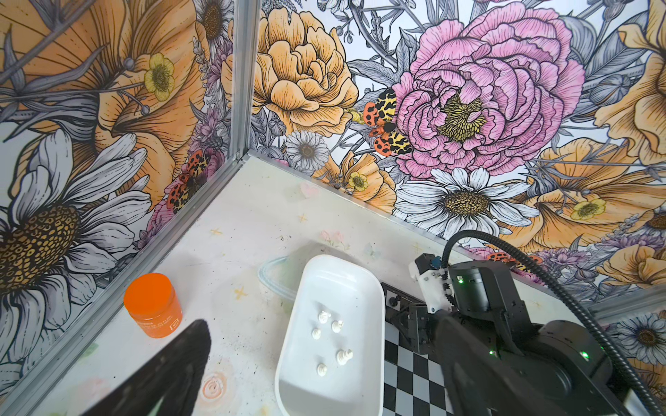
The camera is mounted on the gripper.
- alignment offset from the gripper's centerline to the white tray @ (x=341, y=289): 38 mm to the right / 296 mm down
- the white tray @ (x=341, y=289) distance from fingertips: 427 mm
